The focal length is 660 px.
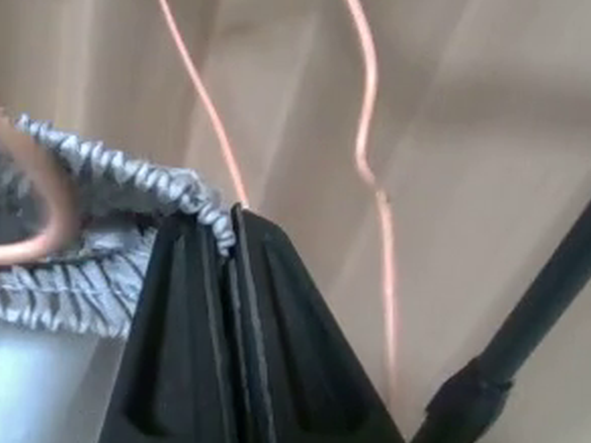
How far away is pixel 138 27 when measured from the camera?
1.960 feet

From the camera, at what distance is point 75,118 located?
2.127 feet

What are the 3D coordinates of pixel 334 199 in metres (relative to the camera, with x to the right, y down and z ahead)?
(0.034, -0.020, 0.630)

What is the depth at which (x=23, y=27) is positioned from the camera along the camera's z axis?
61.3cm

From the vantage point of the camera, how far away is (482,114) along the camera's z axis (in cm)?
56.1

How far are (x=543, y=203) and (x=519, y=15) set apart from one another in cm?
15.7

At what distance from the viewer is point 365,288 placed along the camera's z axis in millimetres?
674

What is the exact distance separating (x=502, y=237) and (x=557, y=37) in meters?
0.173

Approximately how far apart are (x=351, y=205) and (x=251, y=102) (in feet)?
0.433

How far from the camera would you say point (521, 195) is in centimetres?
58.9

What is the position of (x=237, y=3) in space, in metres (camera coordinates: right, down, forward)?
(-0.049, -0.180, 0.554)

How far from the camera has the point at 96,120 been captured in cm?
65.1

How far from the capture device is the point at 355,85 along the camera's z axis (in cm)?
57.1

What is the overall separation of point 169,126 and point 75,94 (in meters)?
0.099

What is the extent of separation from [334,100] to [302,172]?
0.075 meters

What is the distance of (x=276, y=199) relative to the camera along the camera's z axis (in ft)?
2.096

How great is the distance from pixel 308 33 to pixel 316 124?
78 mm

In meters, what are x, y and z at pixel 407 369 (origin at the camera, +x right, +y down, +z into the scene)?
(0.113, 0.154, 0.705)
